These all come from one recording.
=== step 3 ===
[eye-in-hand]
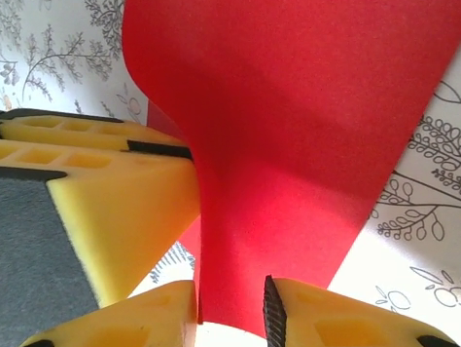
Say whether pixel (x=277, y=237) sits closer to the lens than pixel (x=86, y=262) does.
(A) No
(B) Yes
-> A
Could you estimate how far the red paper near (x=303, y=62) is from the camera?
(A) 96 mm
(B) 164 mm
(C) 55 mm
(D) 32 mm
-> A
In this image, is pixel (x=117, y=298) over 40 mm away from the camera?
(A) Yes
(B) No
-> A
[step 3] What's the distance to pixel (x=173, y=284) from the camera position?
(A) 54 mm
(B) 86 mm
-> B
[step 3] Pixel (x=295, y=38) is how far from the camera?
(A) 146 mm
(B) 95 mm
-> B
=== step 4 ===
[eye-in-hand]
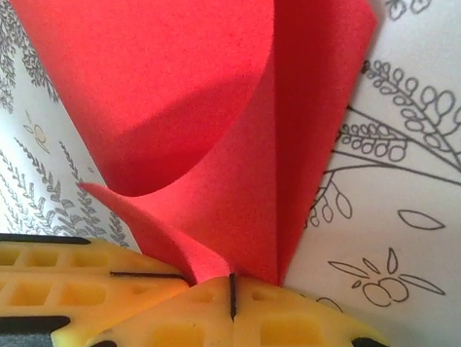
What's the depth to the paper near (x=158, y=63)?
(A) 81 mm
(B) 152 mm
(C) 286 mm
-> A
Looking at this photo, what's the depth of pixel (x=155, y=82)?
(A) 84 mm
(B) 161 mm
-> A
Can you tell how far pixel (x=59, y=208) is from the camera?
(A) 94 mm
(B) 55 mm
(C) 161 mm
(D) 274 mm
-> C
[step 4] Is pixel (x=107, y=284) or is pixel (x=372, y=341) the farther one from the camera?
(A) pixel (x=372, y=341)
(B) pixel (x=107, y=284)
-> B
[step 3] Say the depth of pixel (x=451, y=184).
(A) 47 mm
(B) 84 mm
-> B
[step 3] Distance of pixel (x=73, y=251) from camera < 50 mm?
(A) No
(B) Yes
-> A
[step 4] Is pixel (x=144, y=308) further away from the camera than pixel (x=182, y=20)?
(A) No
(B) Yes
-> B
